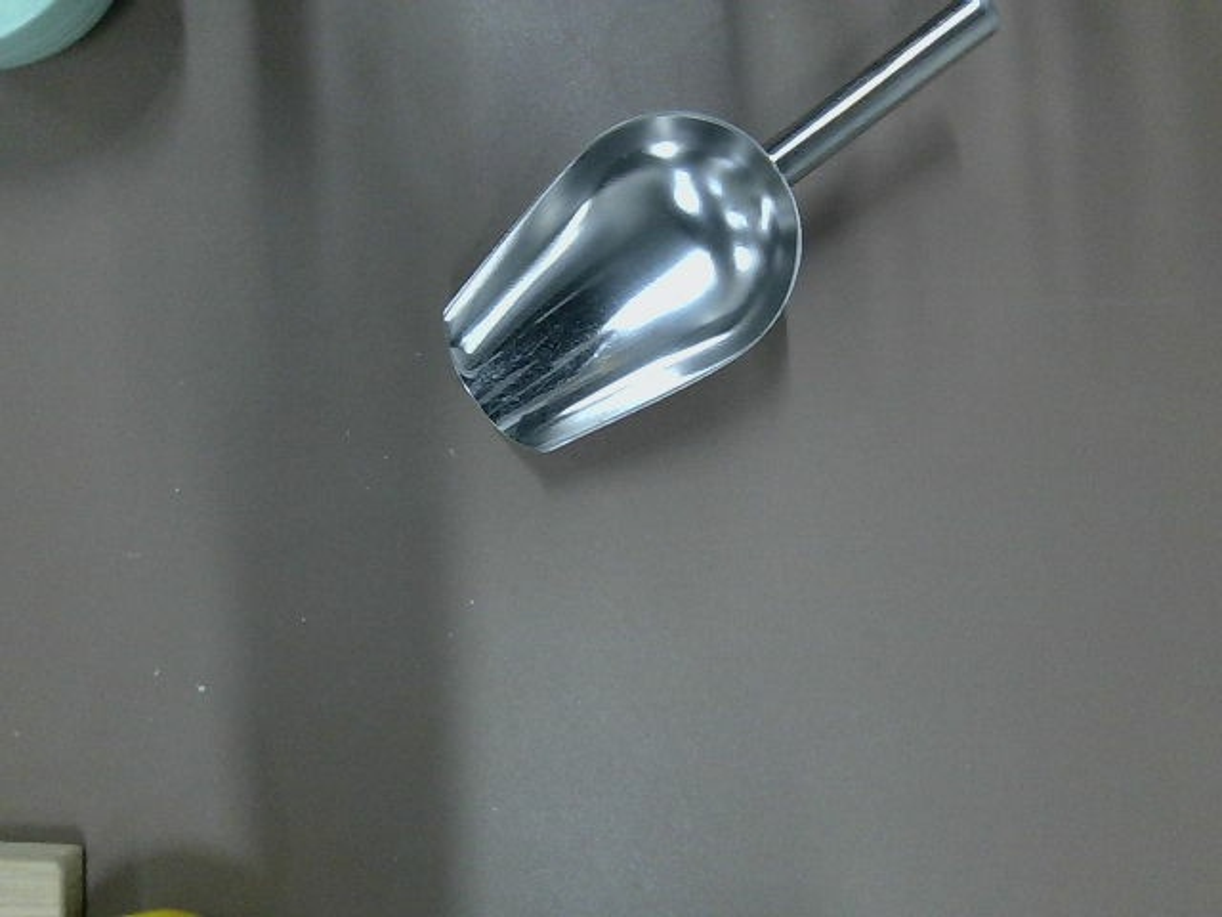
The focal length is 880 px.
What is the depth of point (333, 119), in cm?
36.7
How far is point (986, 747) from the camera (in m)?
0.371
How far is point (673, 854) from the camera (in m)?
0.371
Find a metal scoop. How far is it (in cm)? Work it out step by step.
Location: (632, 276)
Edge pixels: (649, 115), (797, 272)
Span in the image = √((797 - 649)² + (272 - 115)²) = 216 px
True span ≈ 8.0 cm
Distance from the camera = focal length × true span / span in the image = 880 × 8.0 / 216 = 32.6 cm
